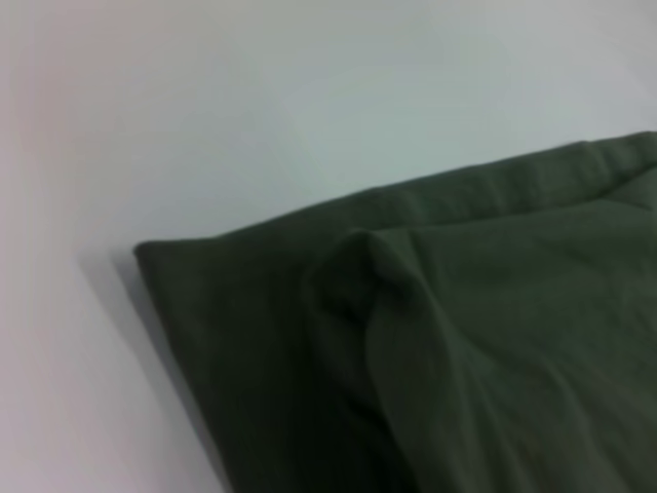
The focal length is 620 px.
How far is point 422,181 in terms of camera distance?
31.3cm

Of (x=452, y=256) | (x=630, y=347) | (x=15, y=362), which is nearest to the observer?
(x=15, y=362)

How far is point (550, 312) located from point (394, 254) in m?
0.10

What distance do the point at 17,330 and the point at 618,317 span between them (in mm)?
271

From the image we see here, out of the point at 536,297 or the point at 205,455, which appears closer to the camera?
the point at 205,455

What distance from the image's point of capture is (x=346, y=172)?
0.29 m

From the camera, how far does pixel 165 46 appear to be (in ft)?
0.90

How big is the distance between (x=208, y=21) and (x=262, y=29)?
0.097 ft

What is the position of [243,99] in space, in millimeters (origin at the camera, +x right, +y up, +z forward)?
(-35, 68, 283)

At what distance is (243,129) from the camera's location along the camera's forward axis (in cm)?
27.3

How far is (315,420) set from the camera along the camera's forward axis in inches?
8.27

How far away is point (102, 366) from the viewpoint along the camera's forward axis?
0.625ft

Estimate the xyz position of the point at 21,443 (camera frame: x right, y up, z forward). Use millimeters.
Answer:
(-81, -52, 170)

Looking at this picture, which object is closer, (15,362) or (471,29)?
(15,362)

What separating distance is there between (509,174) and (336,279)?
0.563 feet

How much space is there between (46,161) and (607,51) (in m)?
0.48

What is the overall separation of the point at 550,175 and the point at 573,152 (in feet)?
0.14

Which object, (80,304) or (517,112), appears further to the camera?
(517,112)

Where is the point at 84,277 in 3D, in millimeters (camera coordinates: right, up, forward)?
(-76, -9, 202)

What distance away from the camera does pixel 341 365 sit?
0.702 ft

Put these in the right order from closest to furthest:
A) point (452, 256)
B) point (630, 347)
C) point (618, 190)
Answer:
point (452, 256) < point (630, 347) < point (618, 190)

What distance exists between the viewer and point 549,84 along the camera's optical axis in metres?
0.45

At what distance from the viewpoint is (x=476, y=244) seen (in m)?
0.28
